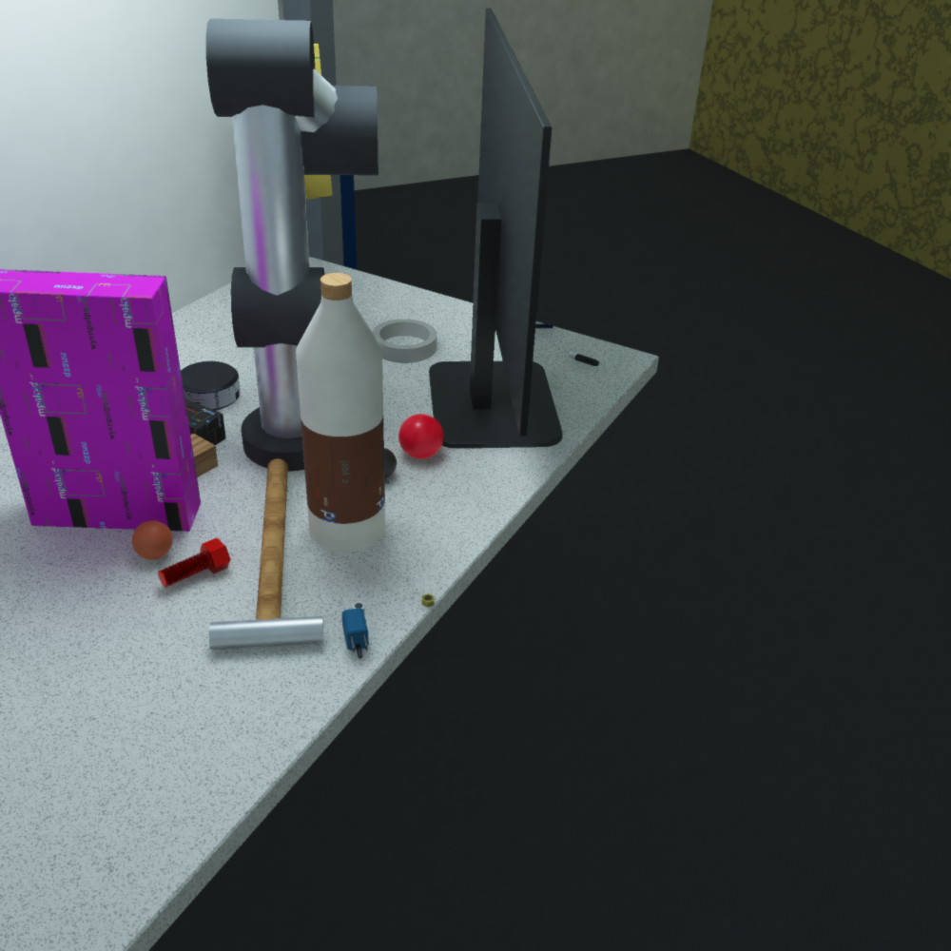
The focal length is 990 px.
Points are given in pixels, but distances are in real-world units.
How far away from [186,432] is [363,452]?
0.701 ft

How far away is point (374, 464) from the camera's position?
3.512 feet

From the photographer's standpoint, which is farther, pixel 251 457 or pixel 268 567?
pixel 251 457

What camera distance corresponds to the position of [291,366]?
1.18m

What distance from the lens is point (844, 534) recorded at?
2494 mm

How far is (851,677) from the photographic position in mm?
2095

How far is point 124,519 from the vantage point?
1127 mm

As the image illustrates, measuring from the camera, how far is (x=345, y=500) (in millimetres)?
1077

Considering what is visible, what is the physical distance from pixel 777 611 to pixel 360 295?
1.22 metres

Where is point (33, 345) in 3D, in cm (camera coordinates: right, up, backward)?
(-44.5, 13.1, -99.9)

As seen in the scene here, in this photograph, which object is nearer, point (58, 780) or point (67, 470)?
point (58, 780)

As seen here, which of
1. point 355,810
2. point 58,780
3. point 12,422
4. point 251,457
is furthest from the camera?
point 355,810

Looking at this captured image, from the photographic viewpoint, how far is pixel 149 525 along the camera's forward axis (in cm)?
107.5

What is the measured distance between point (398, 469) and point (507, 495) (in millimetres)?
145

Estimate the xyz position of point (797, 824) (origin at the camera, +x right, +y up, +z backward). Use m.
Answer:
(0.583, -0.631, -1.795)

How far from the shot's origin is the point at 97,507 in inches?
43.97

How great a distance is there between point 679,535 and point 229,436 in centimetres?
144.5
